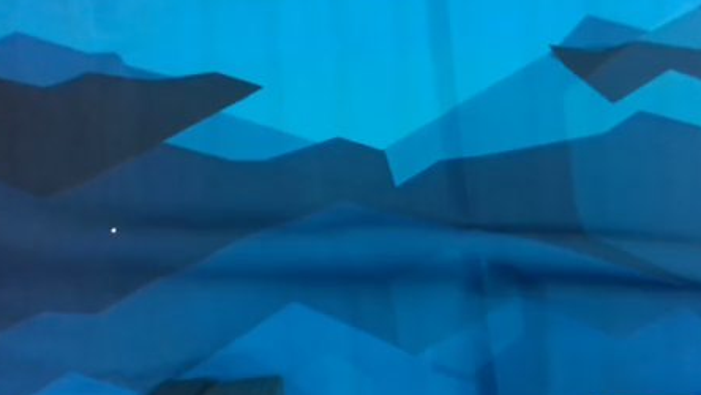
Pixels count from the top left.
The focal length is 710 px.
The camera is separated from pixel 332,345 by 44.9 centimetres.
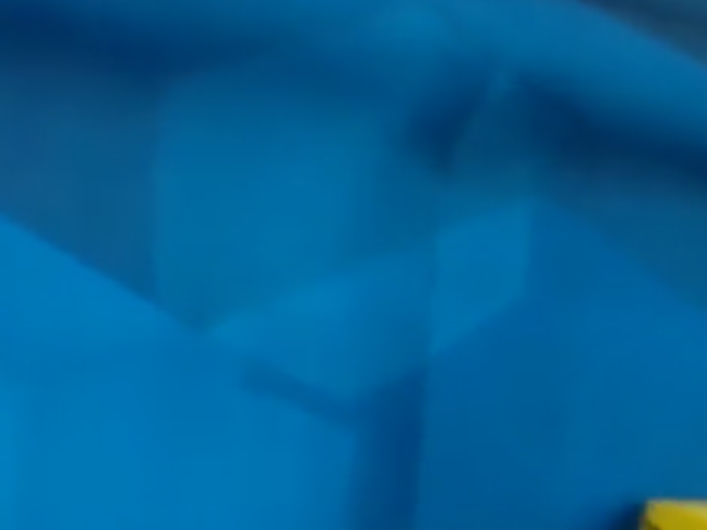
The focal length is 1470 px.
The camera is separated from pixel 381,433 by 30.8 centimetres.
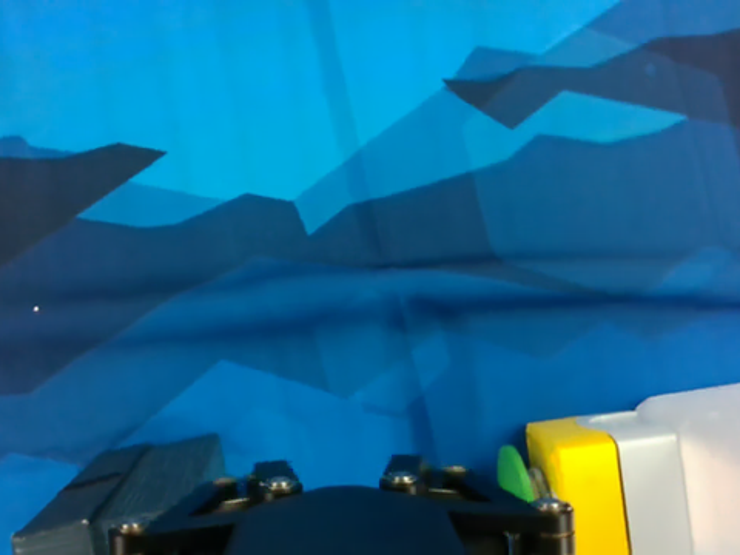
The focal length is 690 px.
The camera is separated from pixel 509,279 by 42.9 centimetres.
